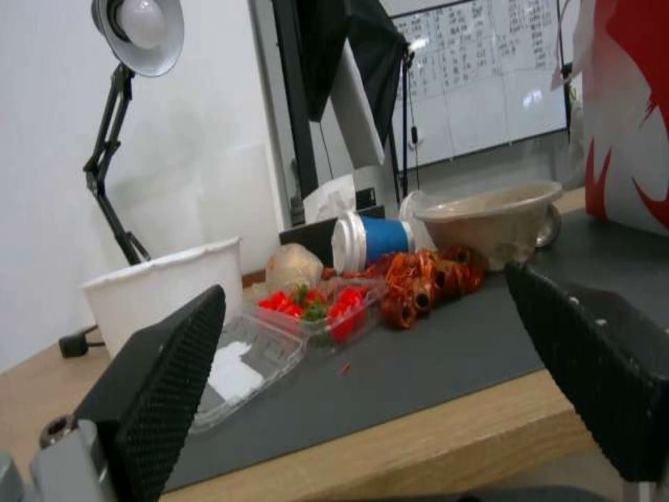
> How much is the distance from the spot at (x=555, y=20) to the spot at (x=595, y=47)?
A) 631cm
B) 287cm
B) 287cm
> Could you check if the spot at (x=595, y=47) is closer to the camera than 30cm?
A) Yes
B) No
B) No
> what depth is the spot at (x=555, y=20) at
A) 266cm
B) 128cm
A) 266cm
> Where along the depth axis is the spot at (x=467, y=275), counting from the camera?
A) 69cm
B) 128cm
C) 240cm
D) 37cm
D) 37cm
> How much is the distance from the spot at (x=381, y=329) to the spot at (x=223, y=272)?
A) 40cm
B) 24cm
B) 24cm
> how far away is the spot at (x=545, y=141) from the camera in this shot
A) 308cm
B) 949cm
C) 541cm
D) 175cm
A) 308cm
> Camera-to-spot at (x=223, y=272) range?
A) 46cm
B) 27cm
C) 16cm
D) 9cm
A) 46cm
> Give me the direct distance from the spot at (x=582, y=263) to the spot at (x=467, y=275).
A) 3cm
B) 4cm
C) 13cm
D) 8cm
C) 13cm
